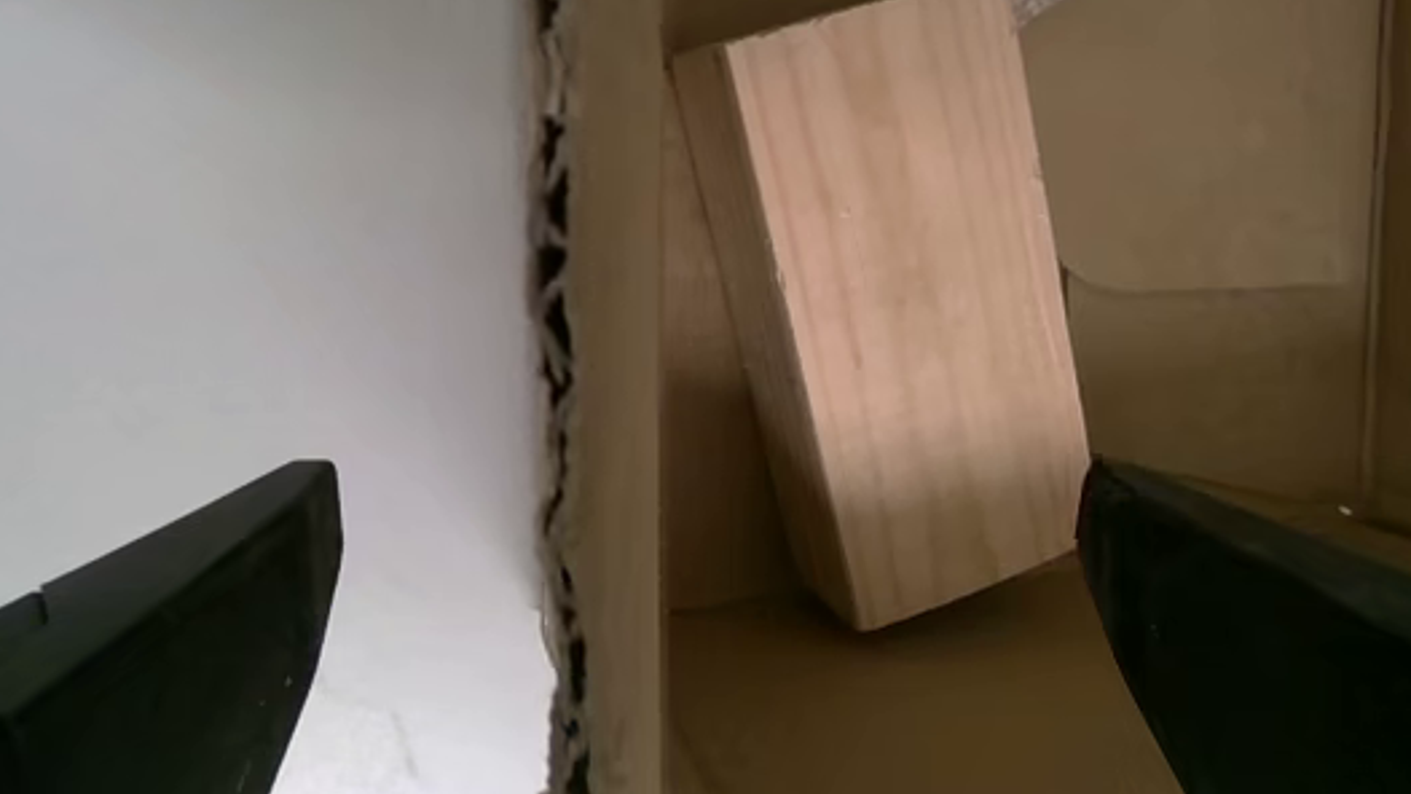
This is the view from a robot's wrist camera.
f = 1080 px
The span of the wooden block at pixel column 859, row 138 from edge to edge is 6.4 centimetres.
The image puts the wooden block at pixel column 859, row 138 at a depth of 19.9 centimetres.
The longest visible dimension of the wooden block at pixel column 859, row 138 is 11.7 centimetres.
